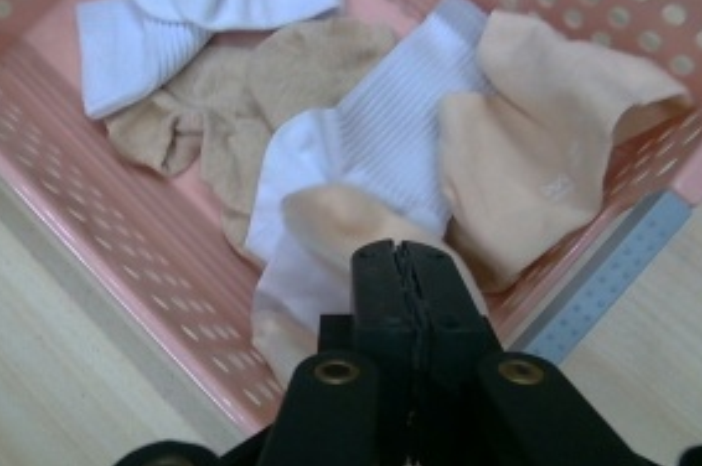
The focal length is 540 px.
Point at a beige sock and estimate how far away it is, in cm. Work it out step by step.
Position in the image: (584, 95)
Edge pixels: (449, 228), (600, 48)
Apparent size = sqrt((600 - 449)^2 + (228 - 48)^2) = 235 px
Actual size ≈ 8.8 cm
Depth = focal length * actual size / apparent size = 540 * 8.8 / 235 = 20.2 cm
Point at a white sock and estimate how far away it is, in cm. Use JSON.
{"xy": [363, 145], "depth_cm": 23.2}
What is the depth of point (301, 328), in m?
0.23
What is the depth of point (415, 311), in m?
0.09
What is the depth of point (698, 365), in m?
0.24
